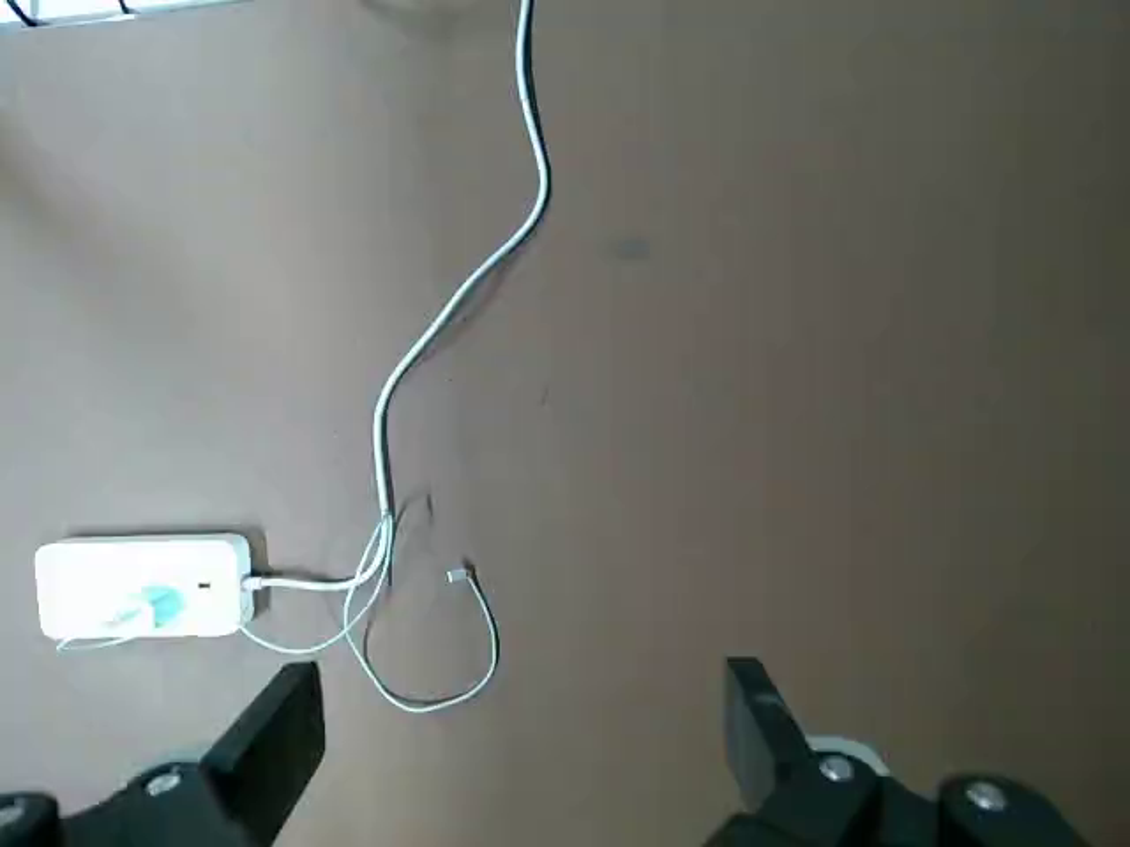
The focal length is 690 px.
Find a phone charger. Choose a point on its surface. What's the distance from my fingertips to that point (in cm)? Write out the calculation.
Where the fingertips would meet: pixel (529, 665), depth ≈ 15.6 cm
Phone charger: pixel (96, 583), depth ≈ 60.8 cm
Forward = object depth − fingertip depth = 60.8 − 15.6 = 45.2 cm
Right of the fingertips ≈ -41.4 cm
Down from the fingertips ≈ 8.6 cm
Total distance = √(forward² + right² + down²) = √(45.2² + (-41.4)² + 8.6²) = 61.9 cm
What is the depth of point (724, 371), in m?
0.622
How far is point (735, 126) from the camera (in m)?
0.606
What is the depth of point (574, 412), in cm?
62.5
